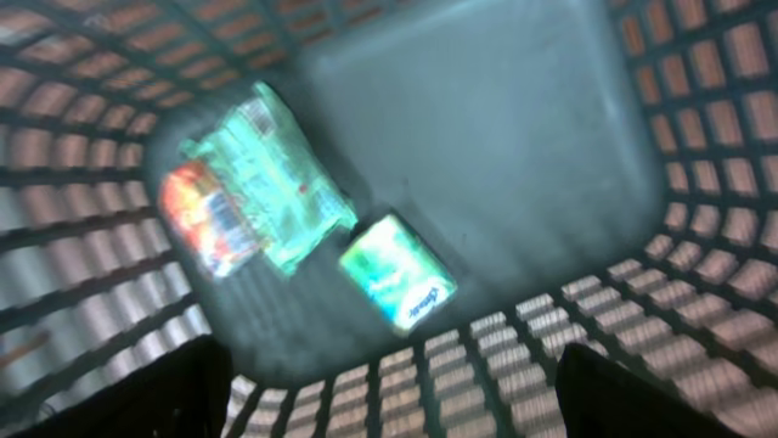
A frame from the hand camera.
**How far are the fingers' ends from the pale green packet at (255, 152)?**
22.4 cm

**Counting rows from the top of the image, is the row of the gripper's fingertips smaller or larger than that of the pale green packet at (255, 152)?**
larger

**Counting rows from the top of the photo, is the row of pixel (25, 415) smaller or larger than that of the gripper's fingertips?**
larger

